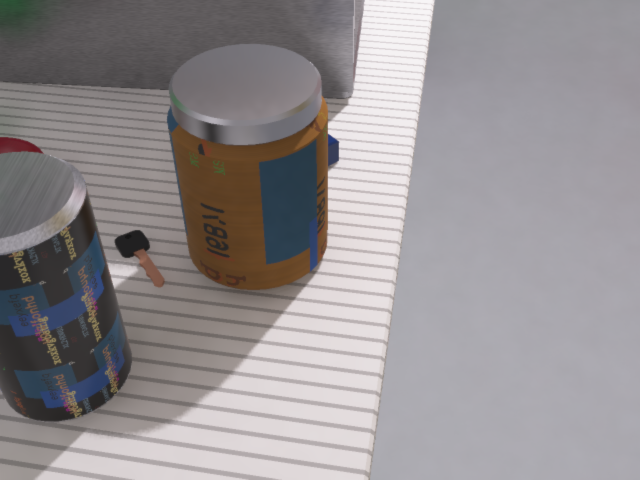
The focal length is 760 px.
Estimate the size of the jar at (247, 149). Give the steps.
Real size ≈ 13.6 cm
Opposite edges: (247, 44), (247, 289)
Size in the image = 289 − 44 = 245 px
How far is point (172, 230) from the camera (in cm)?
48.0
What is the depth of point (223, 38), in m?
0.552
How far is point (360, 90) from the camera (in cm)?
60.1
